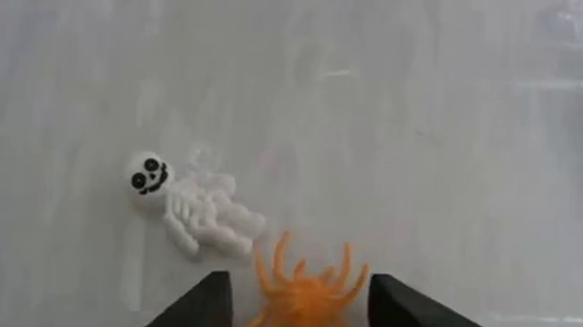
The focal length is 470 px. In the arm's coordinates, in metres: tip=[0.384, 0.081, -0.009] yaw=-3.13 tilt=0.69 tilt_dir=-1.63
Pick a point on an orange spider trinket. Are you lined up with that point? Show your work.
Orange spider trinket: at (304, 313)
Going straight down, the gripper lands at: (310, 302)
Error right in the picture ≈ -0.002 m
Error up in the picture ≈ -0.003 m
Picture right, in the arm's axes = (cos(yaw), sin(yaw)) = (cos(-3.13), sin(-3.13)) = (-1.000, -0.012)
Picture up, in the arm's axes = (-sin(yaw), cos(yaw)) = (0.012, -1.000)
Move = error right · picture right + error up · picture up = -0.002 · (-1.000, -0.012) + (-0.003) · (0.012, -1.000) = (0.002, 0.003) m
Goal = tip + move = (0.384, 0.081) + (0.002, 0.003) = (0.386, 0.084) m
Distance to move = √(0.002² + 0.003²) = 0.004 m
Lined up (within 0.02 m)? 0.004 < 0.02, so yes
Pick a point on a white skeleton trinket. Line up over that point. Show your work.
White skeleton trinket: at (193, 206)
Going straight down, the gripper lands at: (310, 302)
Error right in the picture ≈ -0.028 m
Error up in the picture ≈ 0.021 m
Picture right, in the arm's axes = (cos(yaw), sin(yaw)) = (cos(-3.13), sin(-3.13)) = (-1.000, -0.012)
Picture up, in the arm's axes = (-sin(yaw), cos(yaw)) = (0.012, -1.000)
Move = error right · picture right + error up · picture up = -0.028 · (-1.000, -0.012) + 0.021 · (0.012, -1.000) = (0.028, -0.021) m
Goal = tip + move = (0.384, 0.081) + (0.028, -0.021) = (0.412, 0.060) m
Distance to move = √(0.028² + (-0.021)²) = 0.035 m
Lined up already (within 0.02 m)? 0.035 ≥ 0.02, so no
